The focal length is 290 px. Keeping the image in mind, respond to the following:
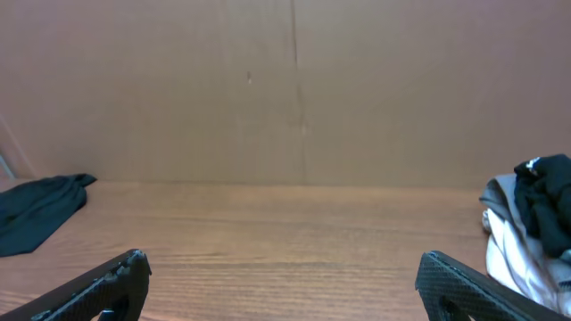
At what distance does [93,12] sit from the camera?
59.2 centimetres

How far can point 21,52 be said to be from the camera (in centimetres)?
66.8

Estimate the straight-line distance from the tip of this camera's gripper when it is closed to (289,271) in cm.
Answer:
32.7

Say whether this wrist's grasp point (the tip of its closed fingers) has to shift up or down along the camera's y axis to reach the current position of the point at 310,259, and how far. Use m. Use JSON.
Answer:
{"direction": "down", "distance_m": 0.110}

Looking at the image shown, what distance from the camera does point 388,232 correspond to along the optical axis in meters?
0.464

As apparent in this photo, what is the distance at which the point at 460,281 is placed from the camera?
73mm

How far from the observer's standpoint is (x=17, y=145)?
31.88 inches

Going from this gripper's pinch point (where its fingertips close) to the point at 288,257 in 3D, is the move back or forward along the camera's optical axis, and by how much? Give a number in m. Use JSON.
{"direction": "forward", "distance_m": 0.333}

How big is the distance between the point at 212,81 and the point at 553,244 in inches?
22.72

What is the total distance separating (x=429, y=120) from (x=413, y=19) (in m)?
0.185

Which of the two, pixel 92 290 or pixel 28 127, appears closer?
pixel 92 290

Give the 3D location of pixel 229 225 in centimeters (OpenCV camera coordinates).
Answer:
(-9.7, 12.0, 52.5)

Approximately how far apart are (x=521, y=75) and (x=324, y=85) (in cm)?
33.5

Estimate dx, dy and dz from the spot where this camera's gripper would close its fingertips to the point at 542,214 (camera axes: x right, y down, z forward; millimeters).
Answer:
(270, 23, 203)

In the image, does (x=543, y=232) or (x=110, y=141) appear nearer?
(x=543, y=232)

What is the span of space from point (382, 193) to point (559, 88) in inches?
13.42

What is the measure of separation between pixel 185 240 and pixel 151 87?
1.165 feet

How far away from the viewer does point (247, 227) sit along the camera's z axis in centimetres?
51.1

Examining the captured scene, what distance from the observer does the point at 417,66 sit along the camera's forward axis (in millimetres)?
516

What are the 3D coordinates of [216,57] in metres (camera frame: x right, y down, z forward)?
(-0.135, -0.206, 0.584)

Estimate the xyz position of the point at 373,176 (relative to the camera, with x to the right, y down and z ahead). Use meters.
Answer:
(0.193, 0.038, 0.617)

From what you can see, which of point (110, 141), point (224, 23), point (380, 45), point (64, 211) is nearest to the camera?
point (380, 45)

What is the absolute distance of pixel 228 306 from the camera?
0.350 m

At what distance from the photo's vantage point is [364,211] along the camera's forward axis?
0.530 metres

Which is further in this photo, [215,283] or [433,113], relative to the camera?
[433,113]

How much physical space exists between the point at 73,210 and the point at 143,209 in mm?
158

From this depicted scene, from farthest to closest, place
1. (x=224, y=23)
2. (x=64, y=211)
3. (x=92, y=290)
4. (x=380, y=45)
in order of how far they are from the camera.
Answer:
1. (x=64, y=211)
2. (x=224, y=23)
3. (x=380, y=45)
4. (x=92, y=290)
